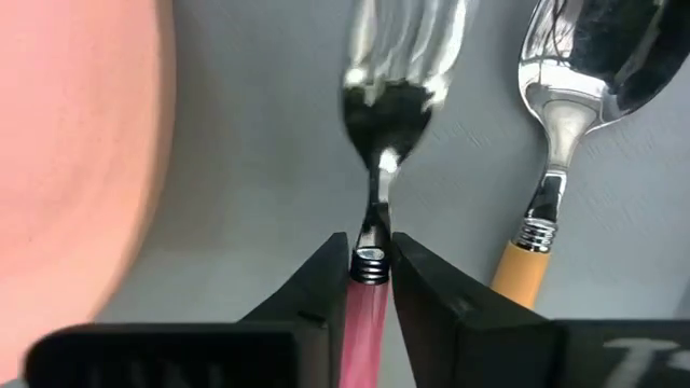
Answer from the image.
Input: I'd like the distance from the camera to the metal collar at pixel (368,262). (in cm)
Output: 10.2 cm.
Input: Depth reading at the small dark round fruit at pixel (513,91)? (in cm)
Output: I can't find the small dark round fruit in this picture.
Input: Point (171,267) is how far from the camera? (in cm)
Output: 15.0 cm.
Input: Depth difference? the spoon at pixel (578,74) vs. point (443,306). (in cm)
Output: 4.0 cm.
